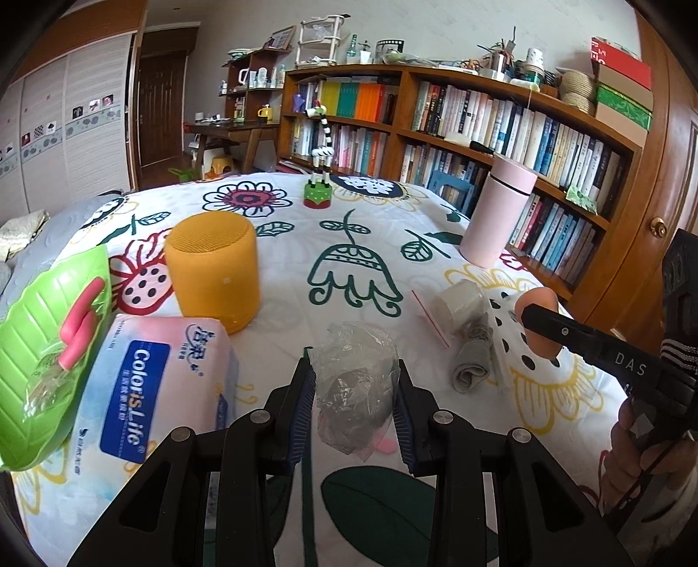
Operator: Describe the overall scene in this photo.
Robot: A table with a floral-patterned cloth holds an assortment of household items, while black gripper jaws hold a crumpled clear plastic bag in the foreground. A second gripper, held by a hand, reaches in from the right with a rounded, peach-coloured object. Behind the table are wooden shelves full of books, with a wooden door to the right.
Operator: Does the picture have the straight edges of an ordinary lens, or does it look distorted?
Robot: It looks distorted, with the curved lines and dark corners typical of a wide-angle fisheye lens.
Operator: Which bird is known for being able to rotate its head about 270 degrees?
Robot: The owl can turn its head about 270 degrees.
Operator: More than 600 centimetres between the camera and point [145, 187]?
Robot: no
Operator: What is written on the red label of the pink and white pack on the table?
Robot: The label is actually blue, not red, and it reads "Coloris Life".
